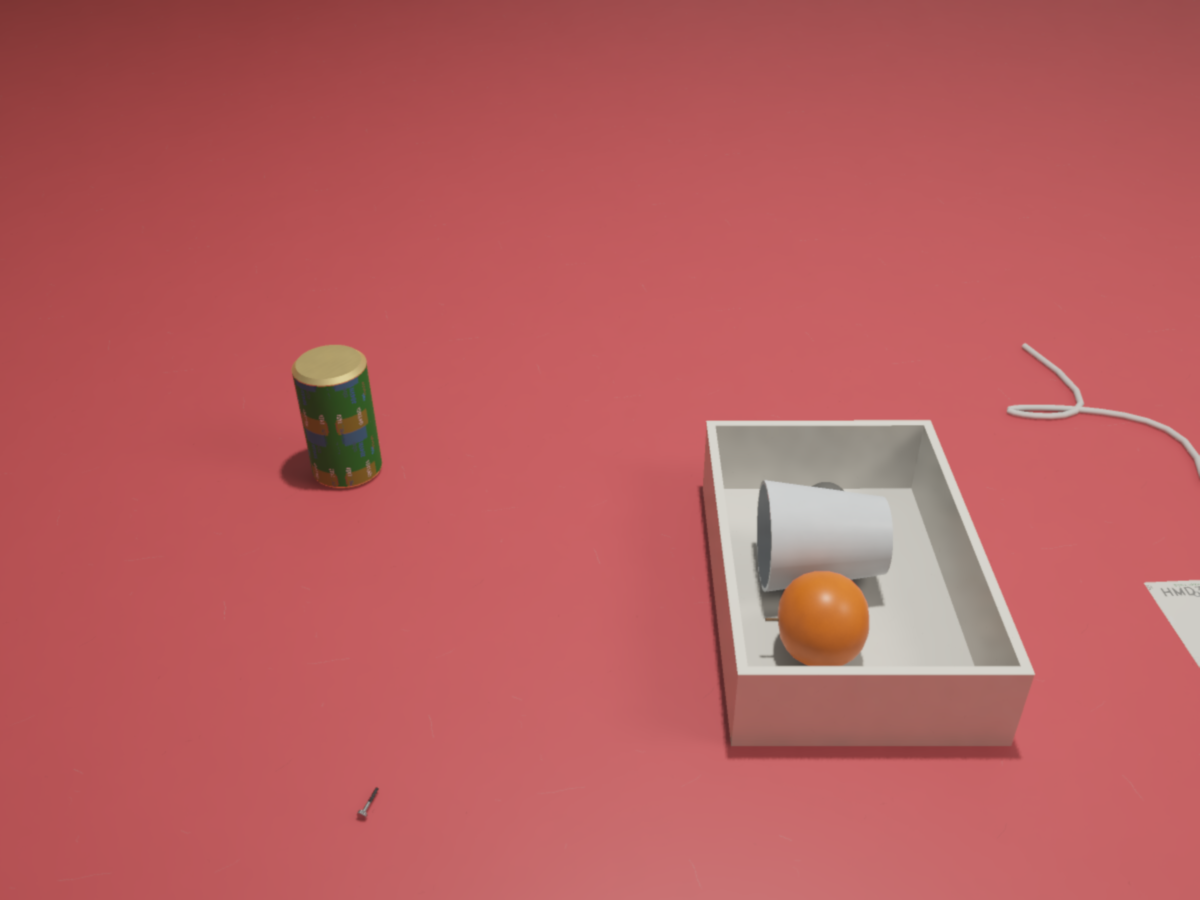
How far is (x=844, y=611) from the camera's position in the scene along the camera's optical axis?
80.0cm

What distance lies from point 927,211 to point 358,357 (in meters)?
0.891

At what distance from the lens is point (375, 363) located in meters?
1.210

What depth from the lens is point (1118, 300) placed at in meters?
1.311

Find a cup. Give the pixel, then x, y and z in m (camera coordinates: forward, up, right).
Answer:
(820,533), at (0.858, -0.065, 0.172)

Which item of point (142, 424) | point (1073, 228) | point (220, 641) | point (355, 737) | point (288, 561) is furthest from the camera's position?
point (1073, 228)

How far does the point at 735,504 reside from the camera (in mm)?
1003

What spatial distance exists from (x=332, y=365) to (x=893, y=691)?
0.549 metres

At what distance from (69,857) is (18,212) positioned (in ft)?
3.679

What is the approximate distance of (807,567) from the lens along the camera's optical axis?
0.863 metres

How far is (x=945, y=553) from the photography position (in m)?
0.915

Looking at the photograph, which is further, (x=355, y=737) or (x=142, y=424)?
(x=142, y=424)

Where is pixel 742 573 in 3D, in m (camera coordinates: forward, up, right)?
(0.929, -0.104, 0.121)

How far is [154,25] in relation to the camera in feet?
7.538

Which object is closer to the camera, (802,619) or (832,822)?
(832,822)

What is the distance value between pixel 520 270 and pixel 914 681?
81.1 cm

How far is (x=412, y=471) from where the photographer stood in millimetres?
1052

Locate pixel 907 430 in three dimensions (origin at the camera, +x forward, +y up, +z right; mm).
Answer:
(980, 17, 275)
